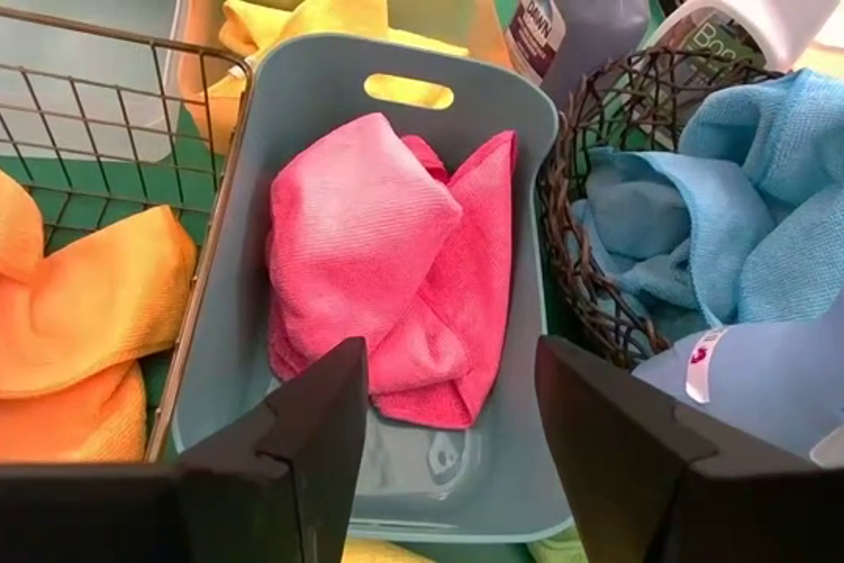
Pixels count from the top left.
Name the horizontal direction in the image that the orange towel @ (32, 327) should be moved to align with the gripper.
right
The teal bin @ (455, 485) doesn't move. Which way, right or left, does the orange towel @ (32, 327) need to travel in the image to reach it?
right
To widen the gripper's gap from the pink towel @ (389, 266), is a move to the left or to the right needed?
right
Would the fingertips end up short of the pink towel @ (389, 266) if the gripper moved forward exactly 31 centimetres? Reply YES or NO.
NO
To land on the pink towel @ (389, 266), should the teal bin @ (455, 485) move up or down on screen?
up
